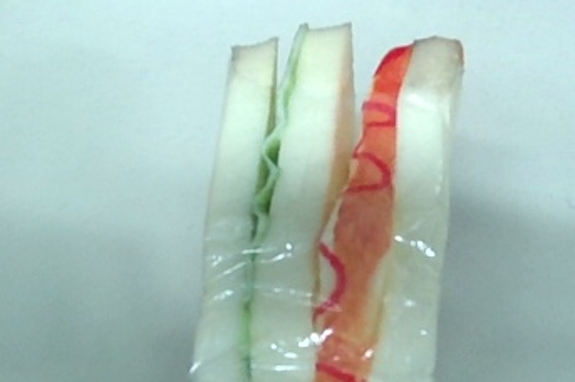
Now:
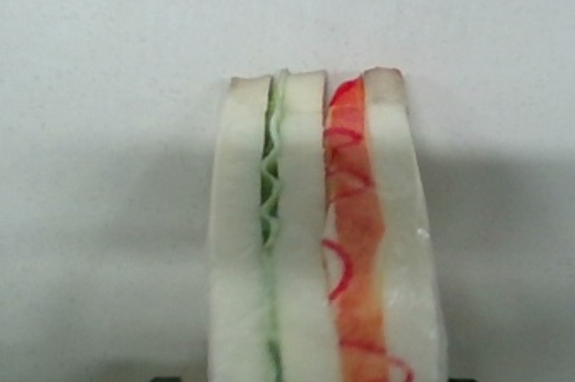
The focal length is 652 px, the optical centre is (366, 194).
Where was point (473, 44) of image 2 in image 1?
[506, 34]
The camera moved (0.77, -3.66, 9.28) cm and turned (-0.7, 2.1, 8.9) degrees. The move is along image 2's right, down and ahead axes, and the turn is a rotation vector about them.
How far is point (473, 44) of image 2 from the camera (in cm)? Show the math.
In image 1: (506, 34)
Lens distortion: small
Corrected for the turn = (506, 34) rotated by (0.7, -2.1, -8.9) degrees = (455, 9)
Shift in y = 9 - 44 = -35 px
Pixels from centre = 9 - 194 = -185 px
Depth = (focal length × move down - pixels from centre × move ahead) / shift = (652 × (-3.66) - (-185) × 9.28) / (-35) = (-2386.32 - (-1716.8)) / (-35) = -669.52 / (-35) = 19.1 cm
